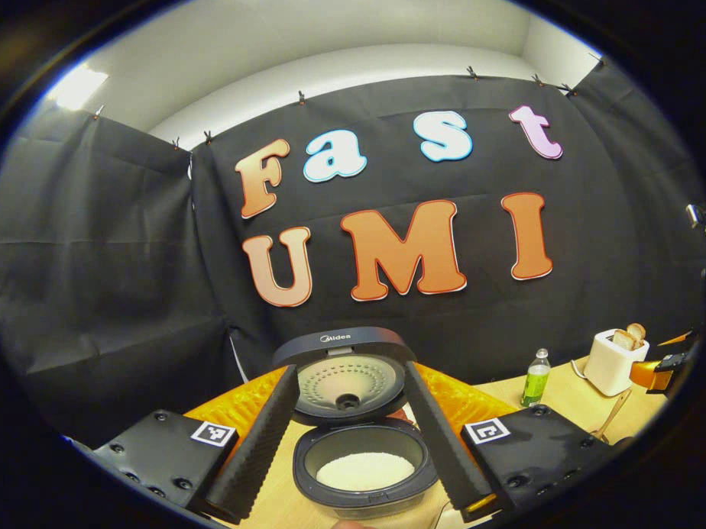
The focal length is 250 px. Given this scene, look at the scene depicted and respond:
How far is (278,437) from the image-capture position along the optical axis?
0.09m

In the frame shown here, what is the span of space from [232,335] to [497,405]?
45.28 inches

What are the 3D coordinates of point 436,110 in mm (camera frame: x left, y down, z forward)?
(-312, -638, 685)

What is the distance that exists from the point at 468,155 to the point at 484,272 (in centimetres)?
43.4

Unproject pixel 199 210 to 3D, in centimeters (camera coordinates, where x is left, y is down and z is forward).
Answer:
(73.6, -29.7, 97.7)

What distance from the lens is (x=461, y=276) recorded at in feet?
2.26

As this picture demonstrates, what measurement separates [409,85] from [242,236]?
1.00 metres

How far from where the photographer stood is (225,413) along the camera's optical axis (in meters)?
0.08

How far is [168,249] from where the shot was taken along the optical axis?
0.79 m

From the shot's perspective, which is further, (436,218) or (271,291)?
(271,291)

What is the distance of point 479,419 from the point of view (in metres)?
0.07

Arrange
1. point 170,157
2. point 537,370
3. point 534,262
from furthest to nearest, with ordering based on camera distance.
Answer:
1. point 170,157
2. point 534,262
3. point 537,370

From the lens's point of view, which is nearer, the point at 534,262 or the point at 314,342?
the point at 314,342

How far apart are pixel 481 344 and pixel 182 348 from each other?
1.07 metres

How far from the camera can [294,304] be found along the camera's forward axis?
85.7cm

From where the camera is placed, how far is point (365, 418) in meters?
0.36

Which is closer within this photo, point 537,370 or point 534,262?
point 537,370

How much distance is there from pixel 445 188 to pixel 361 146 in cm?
33.5

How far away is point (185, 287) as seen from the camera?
82.8cm

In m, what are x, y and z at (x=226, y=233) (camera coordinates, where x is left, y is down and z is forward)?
(0.560, -0.159, 0.971)

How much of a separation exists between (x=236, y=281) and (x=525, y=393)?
1152mm

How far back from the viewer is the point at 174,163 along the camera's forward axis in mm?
881

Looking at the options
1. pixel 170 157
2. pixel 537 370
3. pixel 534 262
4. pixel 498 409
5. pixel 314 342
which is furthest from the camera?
pixel 170 157
